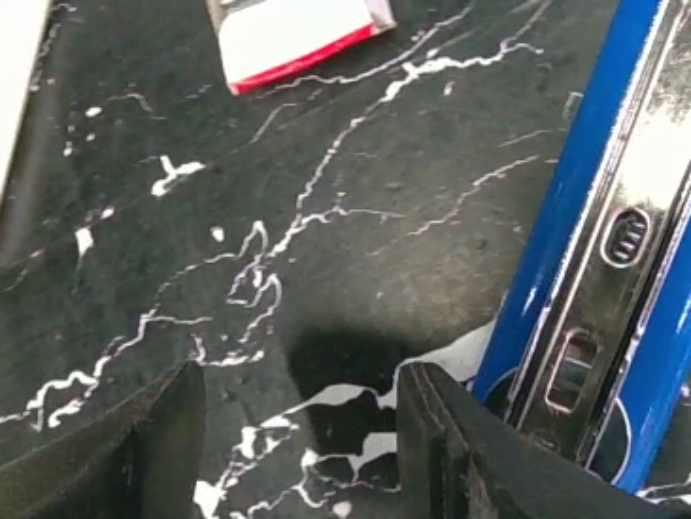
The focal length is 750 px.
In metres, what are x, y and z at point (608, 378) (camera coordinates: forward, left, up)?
(0.132, -0.047, -0.021)

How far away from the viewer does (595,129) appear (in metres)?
0.135

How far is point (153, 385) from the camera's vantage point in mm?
124

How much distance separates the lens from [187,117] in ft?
0.608

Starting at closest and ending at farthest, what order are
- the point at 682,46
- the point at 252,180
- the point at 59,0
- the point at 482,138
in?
the point at 682,46
the point at 482,138
the point at 252,180
the point at 59,0

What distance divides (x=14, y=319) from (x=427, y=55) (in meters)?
0.138

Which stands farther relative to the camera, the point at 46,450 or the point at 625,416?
the point at 625,416

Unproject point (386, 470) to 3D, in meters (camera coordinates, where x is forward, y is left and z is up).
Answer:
(0.166, -0.009, -0.048)

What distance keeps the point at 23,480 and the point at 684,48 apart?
0.399 ft

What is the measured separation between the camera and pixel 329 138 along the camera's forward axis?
170mm

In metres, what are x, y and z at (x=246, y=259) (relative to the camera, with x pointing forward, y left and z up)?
(0.180, 0.024, 0.000)

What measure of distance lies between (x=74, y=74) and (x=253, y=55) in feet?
0.219

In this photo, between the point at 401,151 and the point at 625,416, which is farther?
the point at 401,151

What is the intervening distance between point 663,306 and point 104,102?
14.5 cm

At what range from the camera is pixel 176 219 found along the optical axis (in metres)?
0.188

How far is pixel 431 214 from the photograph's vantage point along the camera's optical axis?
0.527 feet

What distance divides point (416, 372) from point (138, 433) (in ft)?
0.176

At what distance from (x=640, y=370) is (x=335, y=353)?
6.8 centimetres

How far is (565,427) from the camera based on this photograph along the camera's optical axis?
0.442ft

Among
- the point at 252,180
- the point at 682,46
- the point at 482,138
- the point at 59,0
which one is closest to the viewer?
the point at 682,46

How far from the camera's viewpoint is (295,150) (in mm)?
173

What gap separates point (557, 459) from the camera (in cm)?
9.2
